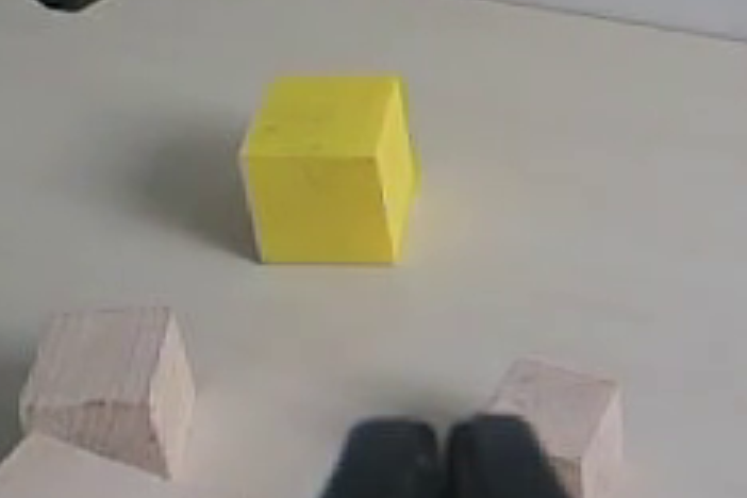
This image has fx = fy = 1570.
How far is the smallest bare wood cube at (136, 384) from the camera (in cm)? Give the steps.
True span ~ 6.2 cm
Edges: (39, 352), (194, 403)
Span in the image = sqrt((194 - 39)**2 + (403 - 352)**2) = 163 px
Distance from the camera = focal length * true span / span in the image = 1570 * 6.2 / 163 = 59.7 cm
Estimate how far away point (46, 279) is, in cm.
68.9
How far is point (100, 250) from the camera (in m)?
0.701
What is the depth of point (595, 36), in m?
0.789
